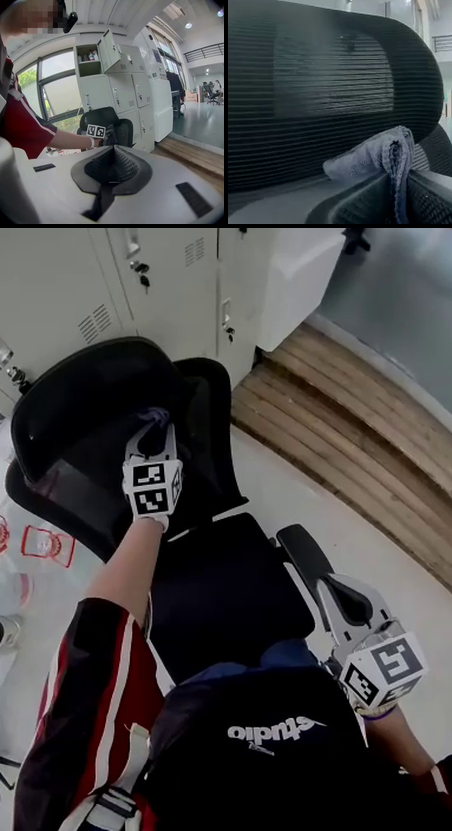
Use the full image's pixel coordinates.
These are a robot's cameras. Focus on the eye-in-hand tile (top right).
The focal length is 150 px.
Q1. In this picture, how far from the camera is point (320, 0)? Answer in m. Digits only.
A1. 0.277

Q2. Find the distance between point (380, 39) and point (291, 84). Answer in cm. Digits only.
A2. 9.8

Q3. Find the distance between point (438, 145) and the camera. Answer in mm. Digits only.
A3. 203

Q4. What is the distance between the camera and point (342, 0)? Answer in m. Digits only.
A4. 0.325

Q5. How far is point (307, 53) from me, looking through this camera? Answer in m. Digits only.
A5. 0.137

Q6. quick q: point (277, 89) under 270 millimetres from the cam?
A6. Yes.

